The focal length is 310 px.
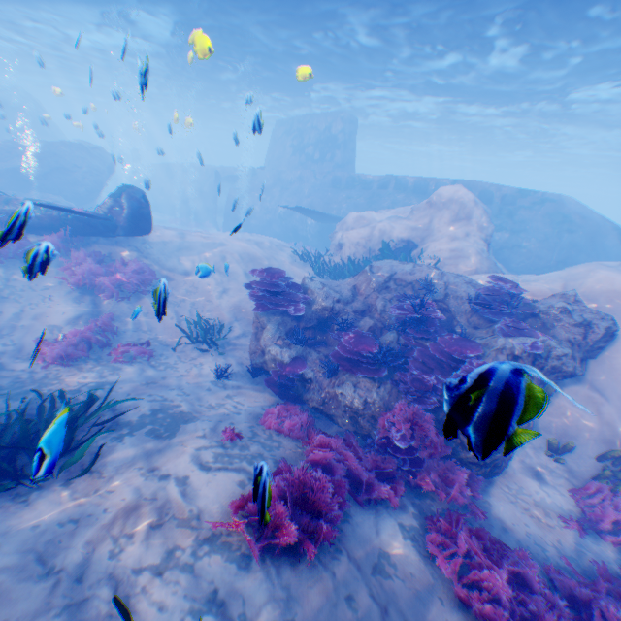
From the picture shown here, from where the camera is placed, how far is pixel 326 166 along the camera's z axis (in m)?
26.0

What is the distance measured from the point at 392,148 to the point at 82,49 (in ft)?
140

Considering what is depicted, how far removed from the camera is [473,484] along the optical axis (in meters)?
5.87

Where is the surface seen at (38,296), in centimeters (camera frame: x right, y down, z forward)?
(-849, -44, 969)

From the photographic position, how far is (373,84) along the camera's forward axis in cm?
2317

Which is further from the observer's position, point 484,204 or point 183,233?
point 484,204

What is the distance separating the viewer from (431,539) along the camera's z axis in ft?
14.9

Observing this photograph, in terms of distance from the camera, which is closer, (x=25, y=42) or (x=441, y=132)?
(x=25, y=42)

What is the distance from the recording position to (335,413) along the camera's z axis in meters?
7.27

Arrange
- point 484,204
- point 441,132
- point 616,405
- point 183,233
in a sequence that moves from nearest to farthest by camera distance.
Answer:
point 616,405, point 183,233, point 484,204, point 441,132

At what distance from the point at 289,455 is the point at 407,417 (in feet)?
7.56

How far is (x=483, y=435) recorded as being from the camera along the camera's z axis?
150 cm

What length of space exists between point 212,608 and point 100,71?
136 feet

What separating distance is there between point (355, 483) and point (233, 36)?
23737mm

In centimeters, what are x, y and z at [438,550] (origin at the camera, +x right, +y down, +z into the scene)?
(179, 337, 435)

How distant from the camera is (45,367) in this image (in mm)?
7664

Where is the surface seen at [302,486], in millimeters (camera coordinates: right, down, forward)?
(-106, 2269, 4000)

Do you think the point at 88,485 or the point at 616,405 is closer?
the point at 88,485

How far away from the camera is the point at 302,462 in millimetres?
4074

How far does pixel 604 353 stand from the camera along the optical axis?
7.82 m

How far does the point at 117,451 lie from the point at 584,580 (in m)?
7.28

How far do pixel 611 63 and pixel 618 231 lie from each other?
328 inches

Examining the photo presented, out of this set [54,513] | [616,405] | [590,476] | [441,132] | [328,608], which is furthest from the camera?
[441,132]
